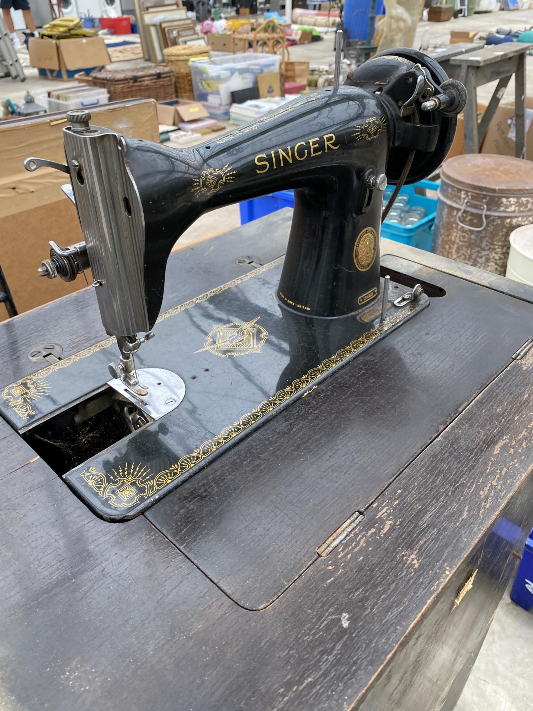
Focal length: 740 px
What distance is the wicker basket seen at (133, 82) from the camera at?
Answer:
~3.96 m
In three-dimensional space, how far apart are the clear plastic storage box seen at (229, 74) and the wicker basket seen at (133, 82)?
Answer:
~0.52 m
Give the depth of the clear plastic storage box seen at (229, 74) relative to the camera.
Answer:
~4.03 m
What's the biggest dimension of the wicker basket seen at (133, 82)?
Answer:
~0.55 m
